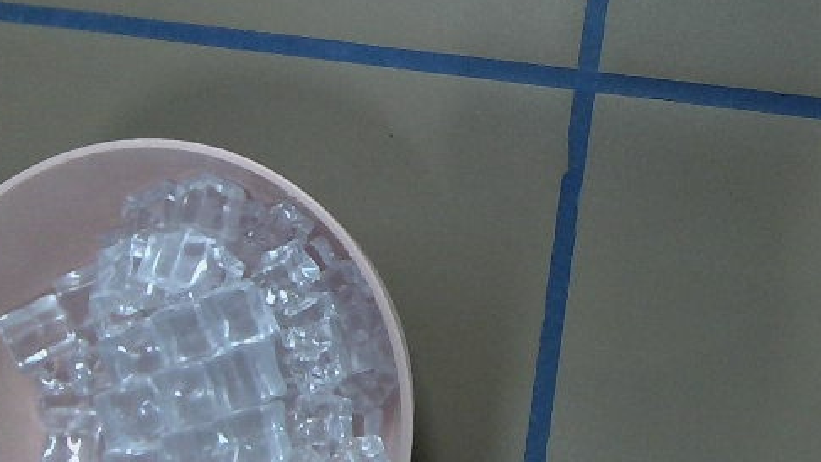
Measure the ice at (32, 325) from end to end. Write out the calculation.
Actual size ~ 2.4 cm
Opposite edges: (22, 307), (51, 355)
Size in the image = sqrt((51 - 22)**2 + (355 - 307)**2) = 56 px
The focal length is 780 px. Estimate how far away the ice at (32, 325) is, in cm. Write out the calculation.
Distance from the camera = focal length * actual size / size in the image = 780 * 2.4 / 56 = 33.4 cm
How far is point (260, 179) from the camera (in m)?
0.29
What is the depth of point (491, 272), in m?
0.37
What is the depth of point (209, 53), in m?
0.39
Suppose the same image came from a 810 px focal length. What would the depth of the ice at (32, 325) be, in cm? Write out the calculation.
Distance from the camera = focal length * actual size / size in the image = 810 * 2.4 / 56 = 34.7 cm
